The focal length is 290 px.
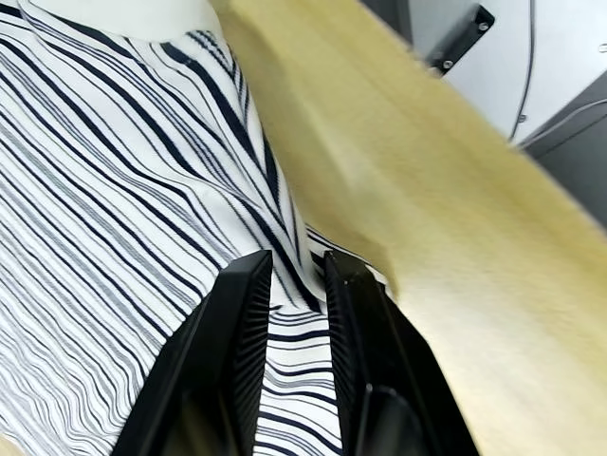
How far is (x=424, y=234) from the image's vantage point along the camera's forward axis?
0.348 ft

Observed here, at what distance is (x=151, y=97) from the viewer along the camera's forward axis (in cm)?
11.4

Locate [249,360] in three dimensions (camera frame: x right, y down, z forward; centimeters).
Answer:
(-1.3, 2.7, 6.6)

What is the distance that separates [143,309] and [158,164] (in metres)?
0.07

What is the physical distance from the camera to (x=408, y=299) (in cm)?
11.3

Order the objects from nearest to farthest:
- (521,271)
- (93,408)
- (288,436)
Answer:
1. (521,271)
2. (288,436)
3. (93,408)

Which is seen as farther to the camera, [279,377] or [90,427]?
[90,427]

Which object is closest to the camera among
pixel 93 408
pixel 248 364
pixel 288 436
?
pixel 248 364

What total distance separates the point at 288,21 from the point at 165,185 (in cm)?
7.9

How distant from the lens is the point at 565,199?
91 millimetres

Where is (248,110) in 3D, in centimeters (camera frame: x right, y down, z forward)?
(-2.1, -4.8, 10.4)

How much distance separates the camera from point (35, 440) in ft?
0.80

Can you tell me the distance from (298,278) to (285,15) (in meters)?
0.10

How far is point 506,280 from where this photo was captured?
10.2 centimetres

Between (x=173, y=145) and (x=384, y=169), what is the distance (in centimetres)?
8.4

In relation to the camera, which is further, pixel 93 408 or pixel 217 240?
pixel 93 408

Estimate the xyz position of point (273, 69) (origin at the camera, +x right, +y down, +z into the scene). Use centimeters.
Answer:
(-1.2, -6.4, 10.5)

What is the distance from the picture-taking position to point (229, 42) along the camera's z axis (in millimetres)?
104

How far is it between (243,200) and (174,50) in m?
0.06

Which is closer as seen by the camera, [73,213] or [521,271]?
[521,271]

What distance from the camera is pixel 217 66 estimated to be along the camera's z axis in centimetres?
10.3

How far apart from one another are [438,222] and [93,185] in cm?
15.4

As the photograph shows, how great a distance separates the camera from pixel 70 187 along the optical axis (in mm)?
142
